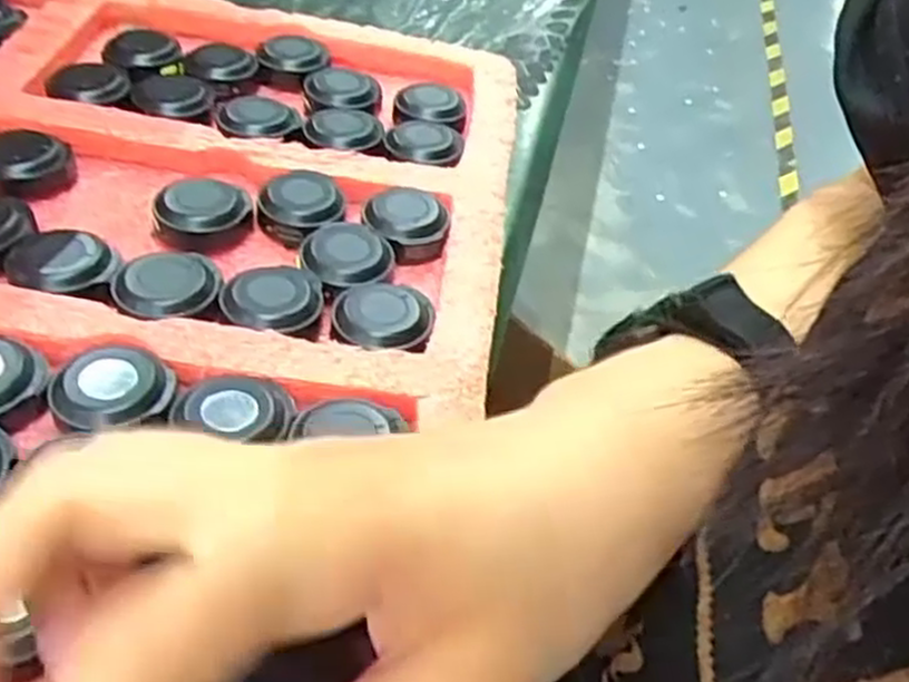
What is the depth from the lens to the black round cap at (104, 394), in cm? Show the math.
Edge pixels: (47, 398), (176, 377)
True size parallel to the image plane ≈ 3.3 cm
Size in the image = √((176 - 47)² + (398 - 377)²) = 131 px
Focal length ≈ 880 px
Distance from the camera = focal length × true size / size in the image = 880 × 3.3 / 131 = 22.2 cm
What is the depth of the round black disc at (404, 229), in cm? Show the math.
Edge pixels: (362, 220), (450, 220)
True size parallel to the image plane ≈ 2.9 cm
Size in the image = 450 - 362 = 88 px
Distance from the camera = focal length × true size / size in the image = 880 × 2.9 / 88 = 29.0 cm
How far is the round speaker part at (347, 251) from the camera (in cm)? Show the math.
Edge pixels: (299, 256), (395, 256)
True size parallel to the image plane ≈ 3.0 cm
Size in the image = 395 - 299 = 96 px
Distance from the camera = focal length × true size / size in the image = 880 × 3.0 / 96 = 27.5 cm
